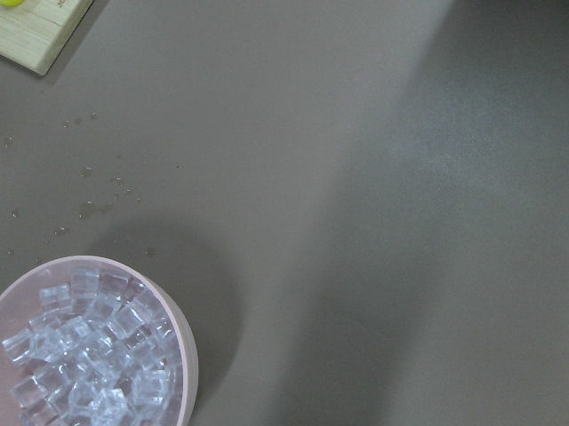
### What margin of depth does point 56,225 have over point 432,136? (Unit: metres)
around 0.062 m

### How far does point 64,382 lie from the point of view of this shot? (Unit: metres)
around 0.357 m

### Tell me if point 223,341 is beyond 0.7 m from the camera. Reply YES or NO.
NO

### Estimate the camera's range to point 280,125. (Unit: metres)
around 0.436 m

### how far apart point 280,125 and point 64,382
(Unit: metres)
around 0.315 m

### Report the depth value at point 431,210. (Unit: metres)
around 0.386 m

